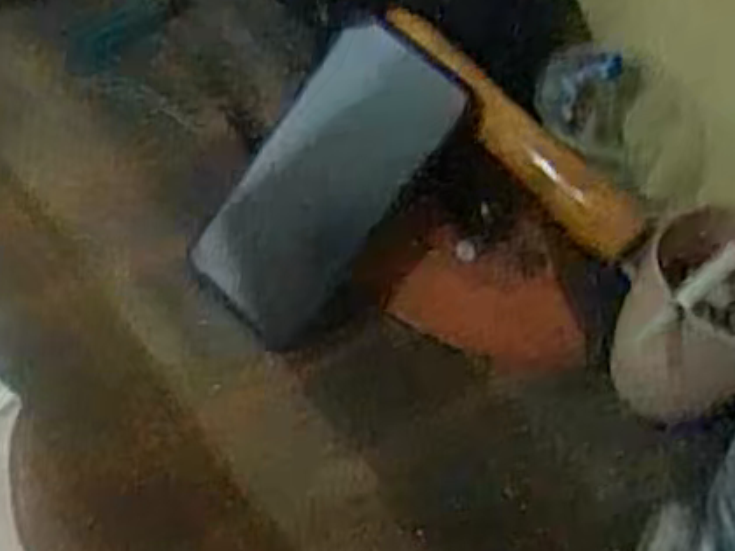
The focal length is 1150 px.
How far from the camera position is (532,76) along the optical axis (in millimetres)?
608

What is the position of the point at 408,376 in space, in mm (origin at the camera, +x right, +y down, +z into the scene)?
(21, 54, 615)

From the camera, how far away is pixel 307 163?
619 millimetres

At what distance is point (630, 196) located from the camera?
1.968 feet

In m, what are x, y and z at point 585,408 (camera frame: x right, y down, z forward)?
(0.110, 0.068, 0.597)

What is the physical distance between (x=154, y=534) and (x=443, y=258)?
0.695ft

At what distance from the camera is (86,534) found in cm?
56.0

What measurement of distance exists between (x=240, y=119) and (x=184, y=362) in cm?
15.1

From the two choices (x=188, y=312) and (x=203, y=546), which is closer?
(x=203, y=546)

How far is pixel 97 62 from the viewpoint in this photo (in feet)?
2.331

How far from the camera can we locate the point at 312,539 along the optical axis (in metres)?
0.568

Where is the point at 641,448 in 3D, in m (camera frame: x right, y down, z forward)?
(0.135, 0.086, 0.587)

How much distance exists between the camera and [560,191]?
1.948 feet

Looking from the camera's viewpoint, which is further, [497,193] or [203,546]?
[497,193]

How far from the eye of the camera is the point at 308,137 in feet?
2.018

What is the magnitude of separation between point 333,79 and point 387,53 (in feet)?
0.101

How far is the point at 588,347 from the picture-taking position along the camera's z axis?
1.985 ft

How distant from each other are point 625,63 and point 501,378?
0.561ft

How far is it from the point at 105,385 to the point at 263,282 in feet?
0.334

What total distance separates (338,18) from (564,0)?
112mm
